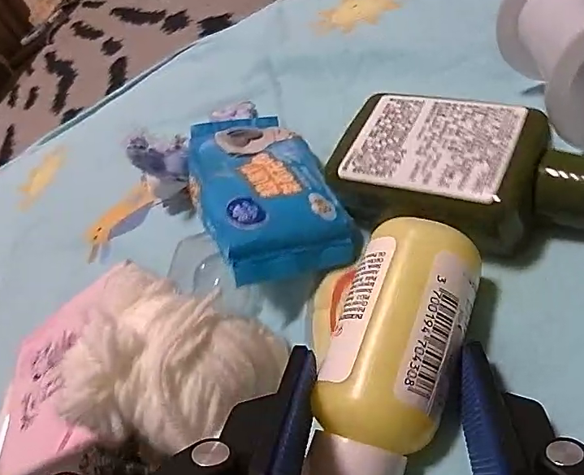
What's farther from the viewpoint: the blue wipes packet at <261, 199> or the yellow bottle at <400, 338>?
the blue wipes packet
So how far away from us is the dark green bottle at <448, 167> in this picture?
12.9 centimeters
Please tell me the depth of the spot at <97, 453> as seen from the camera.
13.2 centimeters
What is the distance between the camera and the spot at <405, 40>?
22.8 centimeters
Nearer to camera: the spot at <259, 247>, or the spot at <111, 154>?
the spot at <259, 247>
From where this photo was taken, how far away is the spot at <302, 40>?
28.2 centimeters
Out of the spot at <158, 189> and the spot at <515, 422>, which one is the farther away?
the spot at <158, 189>
